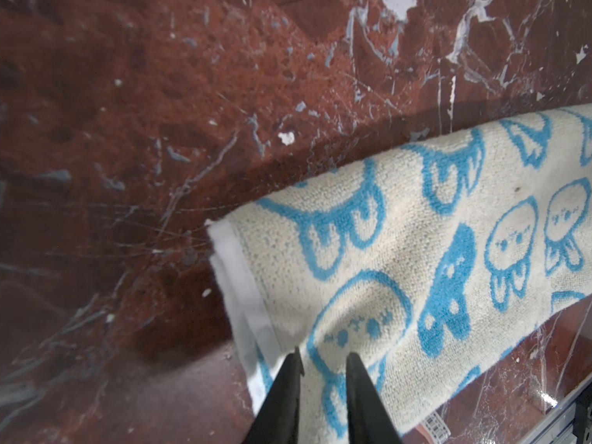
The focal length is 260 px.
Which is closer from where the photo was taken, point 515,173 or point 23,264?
point 23,264

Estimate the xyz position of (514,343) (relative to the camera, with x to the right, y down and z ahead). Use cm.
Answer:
(13.9, 7.2, 15.3)

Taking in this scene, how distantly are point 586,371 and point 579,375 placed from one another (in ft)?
0.056

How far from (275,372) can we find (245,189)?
66 mm

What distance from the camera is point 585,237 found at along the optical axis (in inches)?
6.64

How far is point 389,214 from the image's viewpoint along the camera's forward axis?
3.99 inches

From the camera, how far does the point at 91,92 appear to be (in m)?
0.084

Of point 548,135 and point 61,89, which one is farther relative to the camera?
point 548,135

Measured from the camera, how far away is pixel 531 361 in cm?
21.0

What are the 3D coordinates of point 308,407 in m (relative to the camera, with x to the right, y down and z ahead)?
(0.006, 0.068, 0.104)

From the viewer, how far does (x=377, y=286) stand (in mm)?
110

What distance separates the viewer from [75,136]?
0.278ft

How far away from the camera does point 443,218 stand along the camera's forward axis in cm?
11.1

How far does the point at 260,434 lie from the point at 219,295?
2.12 inches

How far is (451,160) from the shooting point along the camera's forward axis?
0.346ft

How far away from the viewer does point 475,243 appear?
0.425ft

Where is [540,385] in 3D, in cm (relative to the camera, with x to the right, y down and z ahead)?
(23.3, 14.5, 22.6)

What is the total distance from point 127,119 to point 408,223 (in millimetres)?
106

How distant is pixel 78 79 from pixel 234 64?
45 millimetres

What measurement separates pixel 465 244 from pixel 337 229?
79 mm

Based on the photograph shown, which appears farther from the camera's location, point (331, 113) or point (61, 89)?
point (331, 113)
